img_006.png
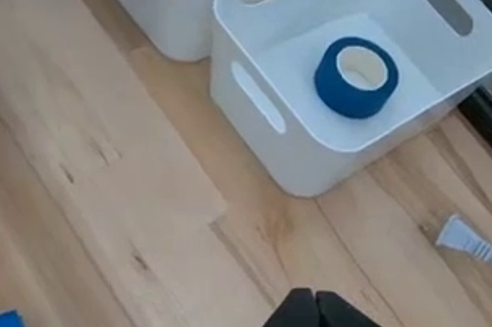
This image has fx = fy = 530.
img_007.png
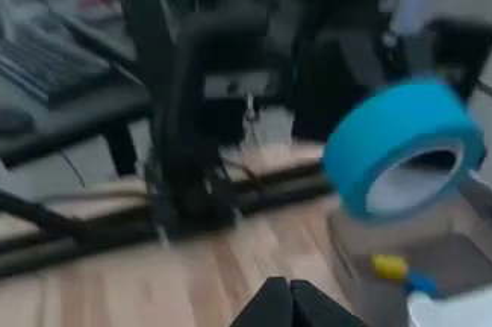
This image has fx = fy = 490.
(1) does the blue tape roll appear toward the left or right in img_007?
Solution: right
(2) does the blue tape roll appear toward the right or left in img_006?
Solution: right
